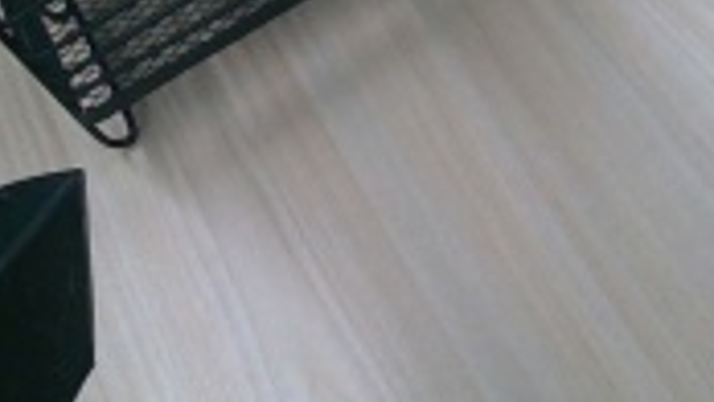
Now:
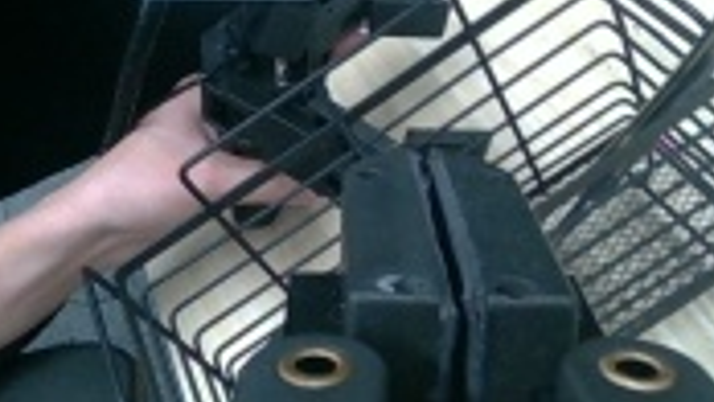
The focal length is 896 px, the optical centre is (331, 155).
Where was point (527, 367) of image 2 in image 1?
on the gripper
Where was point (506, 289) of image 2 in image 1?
on the gripper
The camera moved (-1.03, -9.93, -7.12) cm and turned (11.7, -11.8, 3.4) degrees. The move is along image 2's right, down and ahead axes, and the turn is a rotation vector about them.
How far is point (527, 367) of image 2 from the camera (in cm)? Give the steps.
Match in image 1: it moves with the camera, so can't triangulate
Estimated depth: about 7.7 cm
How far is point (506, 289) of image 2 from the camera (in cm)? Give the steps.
Match in image 1: it moves with the camera, so can't triangulate
Estimated depth: about 7.9 cm
